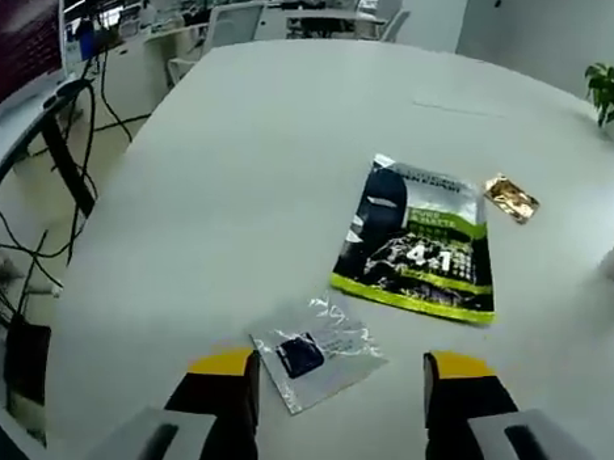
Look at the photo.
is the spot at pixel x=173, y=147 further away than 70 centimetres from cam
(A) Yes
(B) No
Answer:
(B) No
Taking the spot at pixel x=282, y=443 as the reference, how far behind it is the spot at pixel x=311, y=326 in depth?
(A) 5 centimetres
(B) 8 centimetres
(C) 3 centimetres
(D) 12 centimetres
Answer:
(A) 5 centimetres
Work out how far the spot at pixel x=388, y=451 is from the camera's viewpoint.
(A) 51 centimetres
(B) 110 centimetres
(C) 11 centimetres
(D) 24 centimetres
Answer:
(C) 11 centimetres
